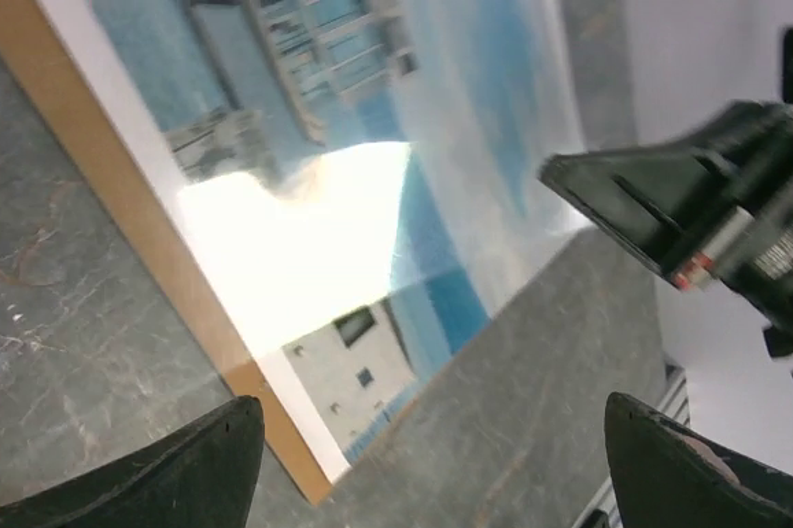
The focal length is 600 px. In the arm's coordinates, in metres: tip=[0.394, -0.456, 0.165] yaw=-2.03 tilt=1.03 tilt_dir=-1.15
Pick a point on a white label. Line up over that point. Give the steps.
White label: at (701, 265)
Spot straight below the gripper: (184, 340)
Error right in the picture: about 0.209 m
Error up in the picture: about 0.026 m
Picture right, in the arm's axes = (cos(yaw), sin(yaw)) = (cos(-2.03), sin(-2.03)) = (-0.443, -0.896)
Picture up, in the arm's axes = (-sin(yaw), cos(yaw)) = (0.896, -0.443)
Move = error right * picture right + error up * picture up = 0.209 * (-0.443, -0.896) + 0.026 * (0.896, -0.443) = (-0.069, -0.199) m
New position = tip + move = (0.394, -0.456) + (-0.069, -0.199) = (0.325, -0.655) m
Length of the move = sqrt((-0.069)^2 + (-0.199)^2) = 0.211 m
Already lined up (within 0.02 m)? 0.211 >= 0.02, so no
